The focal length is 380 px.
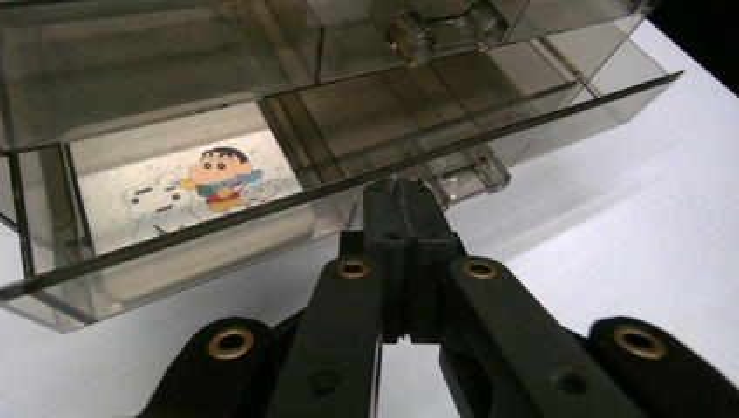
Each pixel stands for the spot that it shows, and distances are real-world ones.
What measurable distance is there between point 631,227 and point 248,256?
194 mm

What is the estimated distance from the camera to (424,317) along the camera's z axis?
0.269ft

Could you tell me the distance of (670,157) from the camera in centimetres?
22.9

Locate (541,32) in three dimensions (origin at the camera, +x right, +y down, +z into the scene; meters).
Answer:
(0.061, -0.063, 0.134)

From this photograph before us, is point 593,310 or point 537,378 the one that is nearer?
point 537,378

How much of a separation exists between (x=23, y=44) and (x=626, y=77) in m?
0.206

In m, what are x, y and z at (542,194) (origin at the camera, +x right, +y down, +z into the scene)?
(0.089, -0.008, 0.195)

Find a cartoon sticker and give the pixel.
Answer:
(210,178)

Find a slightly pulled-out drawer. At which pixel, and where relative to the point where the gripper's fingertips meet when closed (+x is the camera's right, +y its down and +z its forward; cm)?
(216, 235), offset (-4.5, -0.1, -2.7)

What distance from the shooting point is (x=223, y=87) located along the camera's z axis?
3.36 inches

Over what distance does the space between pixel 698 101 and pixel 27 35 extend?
35.5cm

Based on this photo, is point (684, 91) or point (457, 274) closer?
point (457, 274)

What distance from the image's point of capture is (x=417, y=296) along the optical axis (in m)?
0.080

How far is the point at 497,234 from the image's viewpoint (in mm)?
178

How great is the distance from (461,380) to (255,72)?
0.268 feet

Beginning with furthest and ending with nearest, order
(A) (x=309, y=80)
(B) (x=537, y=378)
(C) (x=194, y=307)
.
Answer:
(C) (x=194, y=307) > (A) (x=309, y=80) > (B) (x=537, y=378)

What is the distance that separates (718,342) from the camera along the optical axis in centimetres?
17.2

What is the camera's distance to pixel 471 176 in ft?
0.384

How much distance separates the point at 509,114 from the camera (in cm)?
17.3
